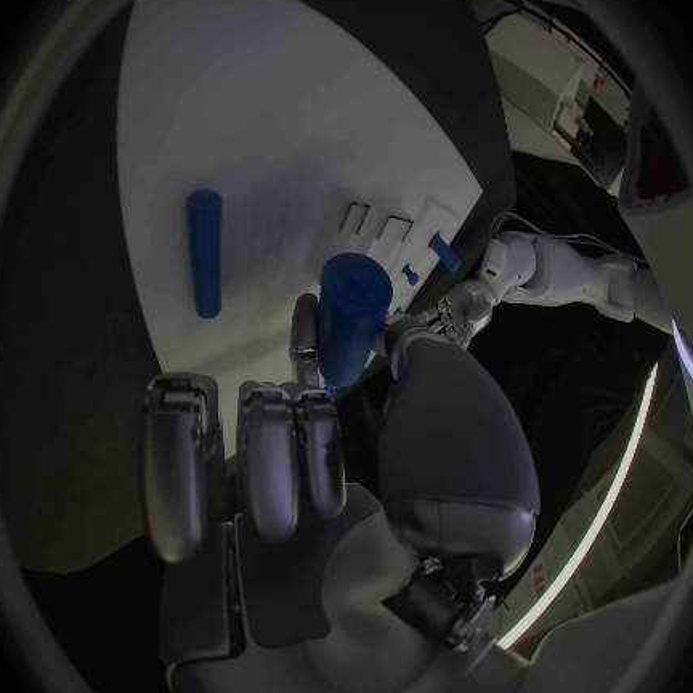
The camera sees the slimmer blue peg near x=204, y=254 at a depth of 3 inches.
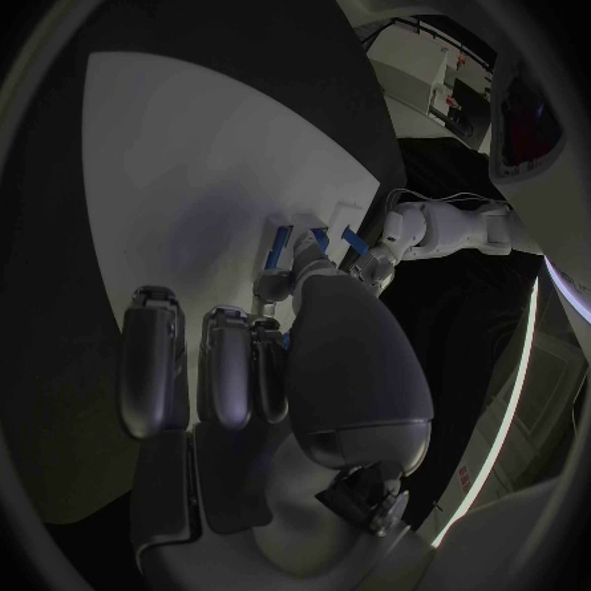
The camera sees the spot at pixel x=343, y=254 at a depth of 14 inches.
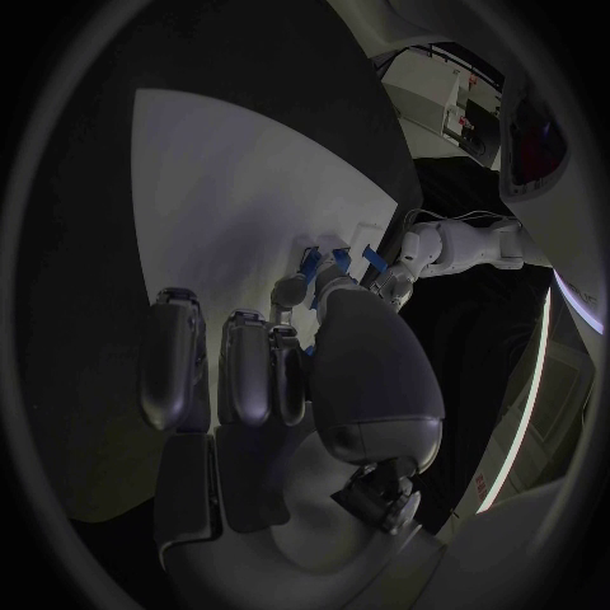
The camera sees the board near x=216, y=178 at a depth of 3 inches.
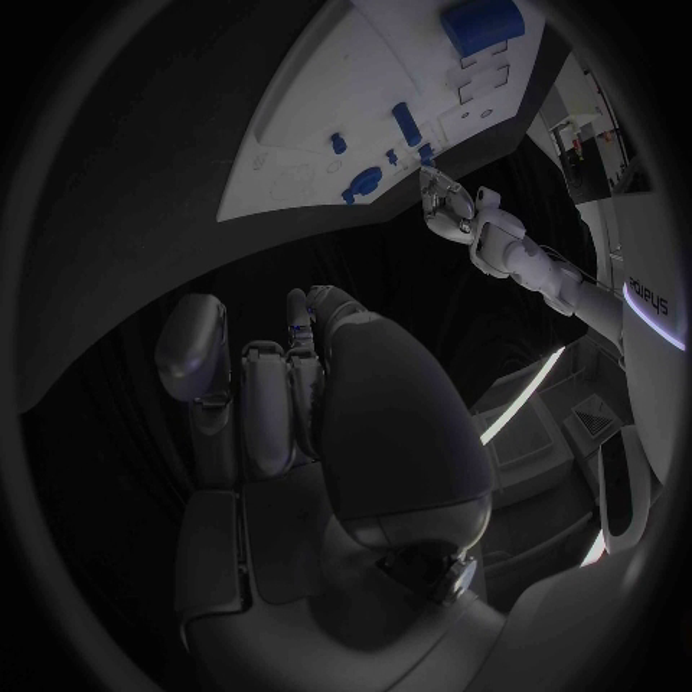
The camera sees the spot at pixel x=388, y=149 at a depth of 9 inches.
